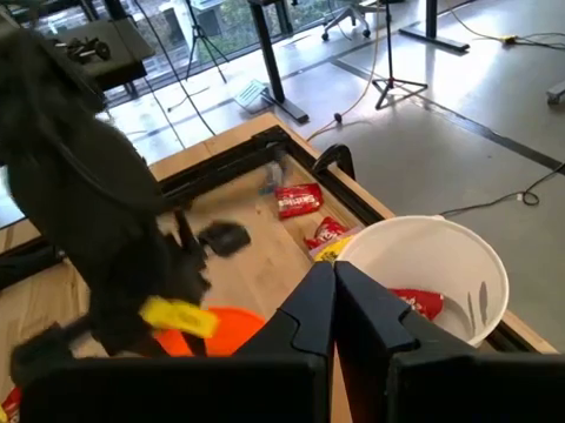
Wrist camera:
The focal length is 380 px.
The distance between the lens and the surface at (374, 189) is 6.2 feet.
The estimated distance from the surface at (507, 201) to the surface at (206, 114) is 7.0 feet.
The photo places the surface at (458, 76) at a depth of 8.3 feet.
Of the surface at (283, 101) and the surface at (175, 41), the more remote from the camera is the surface at (175, 41).
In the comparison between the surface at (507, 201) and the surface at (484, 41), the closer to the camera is the surface at (507, 201).
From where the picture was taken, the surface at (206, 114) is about 9.6 feet away.
